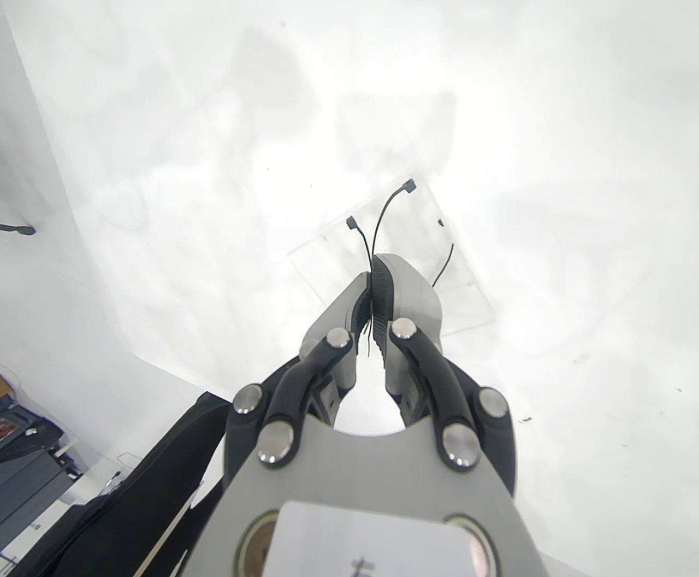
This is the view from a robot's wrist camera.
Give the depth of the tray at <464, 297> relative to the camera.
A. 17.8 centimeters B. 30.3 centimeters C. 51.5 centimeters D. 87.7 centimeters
A
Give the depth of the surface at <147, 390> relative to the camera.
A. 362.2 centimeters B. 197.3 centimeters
B
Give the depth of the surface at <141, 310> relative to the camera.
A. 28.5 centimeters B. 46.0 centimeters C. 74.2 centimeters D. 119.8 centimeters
A
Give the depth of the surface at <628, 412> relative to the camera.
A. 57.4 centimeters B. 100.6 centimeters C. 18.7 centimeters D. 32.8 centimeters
C
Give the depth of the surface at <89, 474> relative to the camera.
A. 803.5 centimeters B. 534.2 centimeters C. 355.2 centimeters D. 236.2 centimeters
C
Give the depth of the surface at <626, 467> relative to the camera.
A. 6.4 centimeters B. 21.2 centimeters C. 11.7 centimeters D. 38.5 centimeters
B
